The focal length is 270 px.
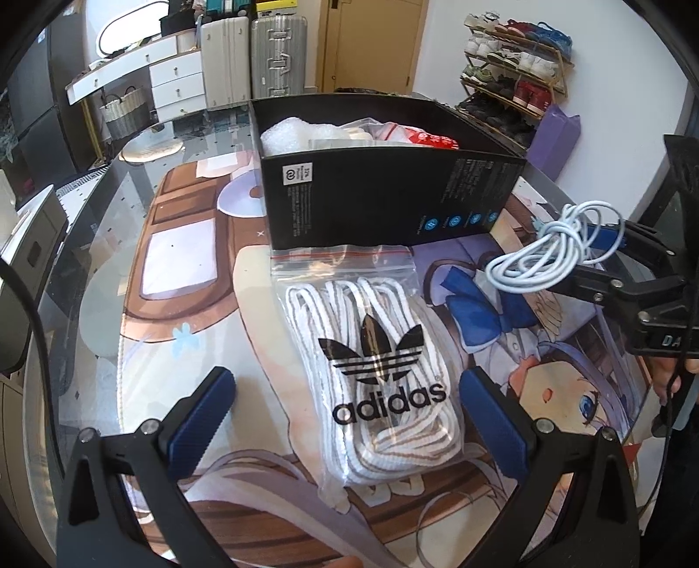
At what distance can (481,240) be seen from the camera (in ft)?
0.642

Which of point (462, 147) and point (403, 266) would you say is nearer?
point (403, 266)

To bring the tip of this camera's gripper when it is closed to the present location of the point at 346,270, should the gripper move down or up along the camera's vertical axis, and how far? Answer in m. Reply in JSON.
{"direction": "up", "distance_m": 0.045}

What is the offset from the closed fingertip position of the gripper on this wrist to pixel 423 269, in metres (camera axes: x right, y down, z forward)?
(0.049, -0.048, 0.039)

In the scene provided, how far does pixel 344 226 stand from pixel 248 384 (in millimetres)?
95

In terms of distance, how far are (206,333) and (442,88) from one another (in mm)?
2512

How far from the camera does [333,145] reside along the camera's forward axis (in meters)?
0.112

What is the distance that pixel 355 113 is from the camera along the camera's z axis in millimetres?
193

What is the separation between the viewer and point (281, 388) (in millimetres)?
117

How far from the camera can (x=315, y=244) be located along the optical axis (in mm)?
146

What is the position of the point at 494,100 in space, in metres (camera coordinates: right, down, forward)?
(0.950, -1.234, 1.225)

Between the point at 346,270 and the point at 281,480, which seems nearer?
the point at 281,480

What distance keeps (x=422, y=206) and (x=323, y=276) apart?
7.4 centimetres

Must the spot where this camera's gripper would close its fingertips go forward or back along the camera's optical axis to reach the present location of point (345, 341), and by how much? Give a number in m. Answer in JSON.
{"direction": "back", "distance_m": 0.023}

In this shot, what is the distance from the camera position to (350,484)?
79 millimetres

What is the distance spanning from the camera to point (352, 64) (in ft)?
5.559

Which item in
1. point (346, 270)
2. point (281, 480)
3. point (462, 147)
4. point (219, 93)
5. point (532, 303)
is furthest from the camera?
point (219, 93)

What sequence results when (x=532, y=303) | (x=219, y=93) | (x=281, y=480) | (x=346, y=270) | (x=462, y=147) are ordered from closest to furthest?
(x=281, y=480) < (x=346, y=270) < (x=532, y=303) < (x=462, y=147) < (x=219, y=93)

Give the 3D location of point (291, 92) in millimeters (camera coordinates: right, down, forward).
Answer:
(-372, -1293, 1376)

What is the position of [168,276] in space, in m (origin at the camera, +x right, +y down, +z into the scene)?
(-0.117, -0.009, 0.146)

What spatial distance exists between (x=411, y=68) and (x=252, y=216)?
105.98 inches

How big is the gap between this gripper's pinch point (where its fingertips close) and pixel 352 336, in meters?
0.027

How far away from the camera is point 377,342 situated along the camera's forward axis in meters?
0.109

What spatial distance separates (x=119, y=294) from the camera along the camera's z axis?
134 mm

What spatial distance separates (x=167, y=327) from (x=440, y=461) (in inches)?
5.93

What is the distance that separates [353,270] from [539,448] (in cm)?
11.2

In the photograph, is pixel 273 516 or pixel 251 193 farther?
pixel 251 193
